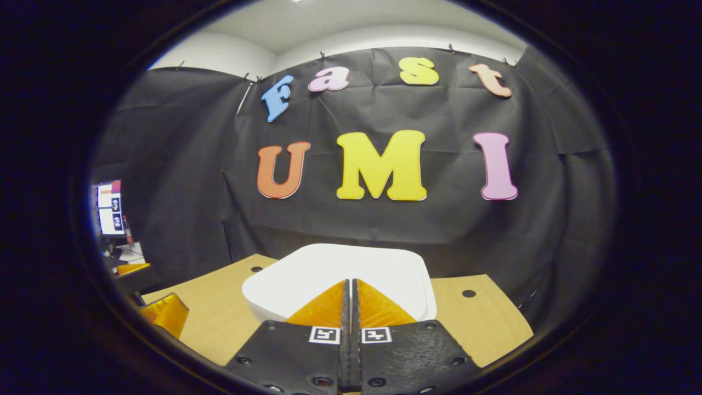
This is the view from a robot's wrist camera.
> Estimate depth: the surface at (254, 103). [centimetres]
Roughly 85.3 cm.
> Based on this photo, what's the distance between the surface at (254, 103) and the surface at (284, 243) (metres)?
Roughly 1.046 m in a straight line.
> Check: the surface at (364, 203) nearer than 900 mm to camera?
yes
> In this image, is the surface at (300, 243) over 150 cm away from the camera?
no
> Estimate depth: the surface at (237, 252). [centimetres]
88.3 cm, roughly.
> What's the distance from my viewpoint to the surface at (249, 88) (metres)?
Around 0.860 m.
